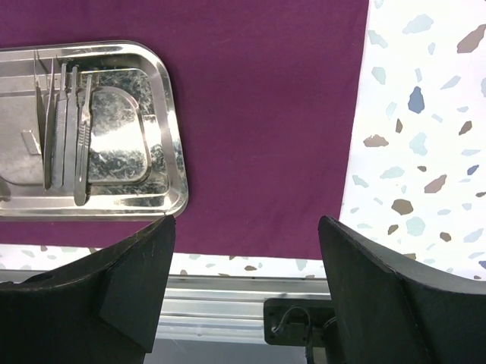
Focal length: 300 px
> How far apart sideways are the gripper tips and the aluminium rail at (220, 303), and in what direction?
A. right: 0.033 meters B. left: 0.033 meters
B.
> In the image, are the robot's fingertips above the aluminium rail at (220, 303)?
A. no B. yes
B.
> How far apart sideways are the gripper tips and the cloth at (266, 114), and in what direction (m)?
Right: 0.016 meters
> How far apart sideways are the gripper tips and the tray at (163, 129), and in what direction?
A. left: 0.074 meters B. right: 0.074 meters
A.
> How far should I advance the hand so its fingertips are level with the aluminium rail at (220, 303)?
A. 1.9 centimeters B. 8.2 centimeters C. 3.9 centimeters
C.
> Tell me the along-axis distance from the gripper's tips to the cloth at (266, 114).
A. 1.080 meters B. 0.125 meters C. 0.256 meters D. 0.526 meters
B.
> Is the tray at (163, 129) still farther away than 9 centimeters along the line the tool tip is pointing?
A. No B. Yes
B.
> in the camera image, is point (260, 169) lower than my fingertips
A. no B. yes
A.
